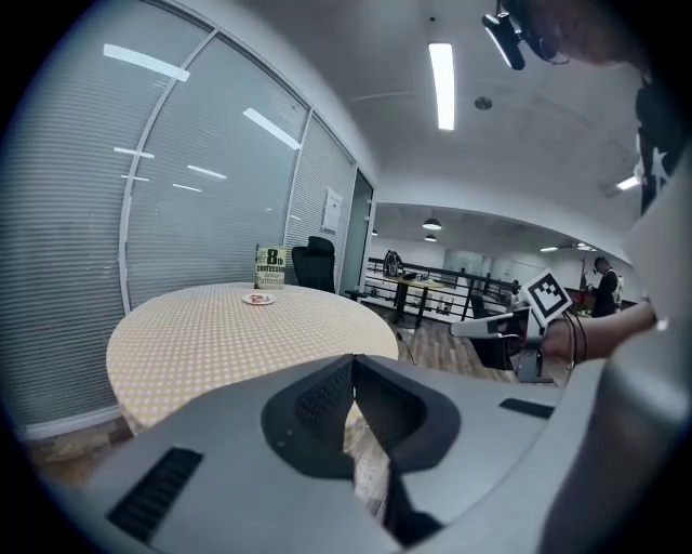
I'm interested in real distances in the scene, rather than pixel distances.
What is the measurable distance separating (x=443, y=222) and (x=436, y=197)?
1159 millimetres

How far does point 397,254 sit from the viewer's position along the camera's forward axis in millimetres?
2466

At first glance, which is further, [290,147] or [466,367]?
[466,367]

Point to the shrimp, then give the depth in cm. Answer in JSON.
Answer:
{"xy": [256, 299], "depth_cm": 68.7}

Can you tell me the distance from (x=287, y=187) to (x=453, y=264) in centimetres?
388.9

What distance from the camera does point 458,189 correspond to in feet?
7.84

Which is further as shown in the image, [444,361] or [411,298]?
[411,298]

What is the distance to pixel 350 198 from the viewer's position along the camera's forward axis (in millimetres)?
2223

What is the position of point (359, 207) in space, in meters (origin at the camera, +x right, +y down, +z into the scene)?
(0.206, -1.237, 2.778)

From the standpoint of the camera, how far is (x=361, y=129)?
202.7 centimetres

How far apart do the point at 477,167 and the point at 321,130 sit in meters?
2.74

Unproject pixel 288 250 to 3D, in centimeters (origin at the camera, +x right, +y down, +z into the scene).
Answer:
(-53.0, -23.2, 139.4)

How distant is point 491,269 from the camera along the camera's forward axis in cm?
313.5

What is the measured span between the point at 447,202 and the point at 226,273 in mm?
3291

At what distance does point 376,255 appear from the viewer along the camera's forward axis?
4.19 meters

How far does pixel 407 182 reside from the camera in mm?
2786

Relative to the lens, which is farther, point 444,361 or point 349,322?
point 444,361

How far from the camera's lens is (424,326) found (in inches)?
99.59

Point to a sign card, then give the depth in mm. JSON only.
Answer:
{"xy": [270, 266], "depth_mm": 883}
